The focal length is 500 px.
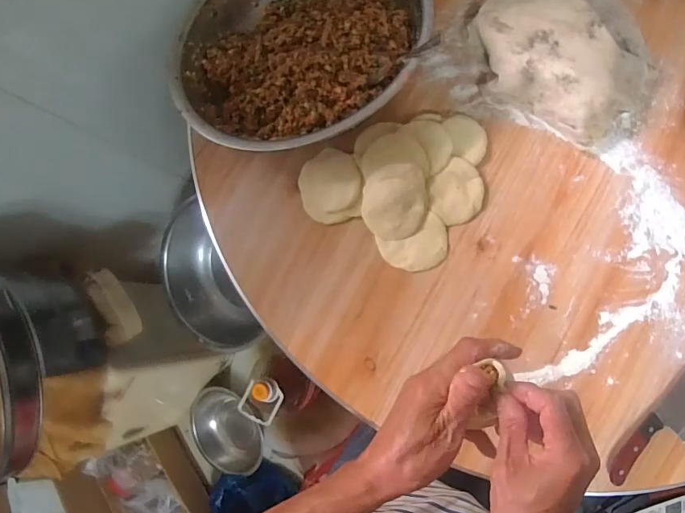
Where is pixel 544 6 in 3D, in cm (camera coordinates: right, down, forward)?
(26.0, -36.5, 59.2)

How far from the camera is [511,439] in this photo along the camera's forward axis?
32.6cm

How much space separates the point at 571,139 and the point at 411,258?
28.3 cm

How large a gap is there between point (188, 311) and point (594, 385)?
3.067 feet

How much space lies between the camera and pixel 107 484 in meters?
1.319

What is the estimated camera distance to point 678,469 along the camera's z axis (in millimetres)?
546

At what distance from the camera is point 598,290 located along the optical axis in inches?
23.88

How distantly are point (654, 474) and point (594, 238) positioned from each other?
357mm

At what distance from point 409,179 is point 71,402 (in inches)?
27.22

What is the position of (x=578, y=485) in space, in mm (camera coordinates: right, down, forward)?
(159, 154, 283)

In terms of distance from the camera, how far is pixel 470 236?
65.8 centimetres

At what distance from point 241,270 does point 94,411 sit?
0.428 metres

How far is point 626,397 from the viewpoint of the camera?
1.905ft

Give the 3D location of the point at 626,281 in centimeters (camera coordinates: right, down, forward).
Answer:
(38.5, 2.4, 59.9)

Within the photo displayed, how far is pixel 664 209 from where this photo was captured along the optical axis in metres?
0.597

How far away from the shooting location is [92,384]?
82.5 cm

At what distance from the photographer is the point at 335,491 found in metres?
0.342
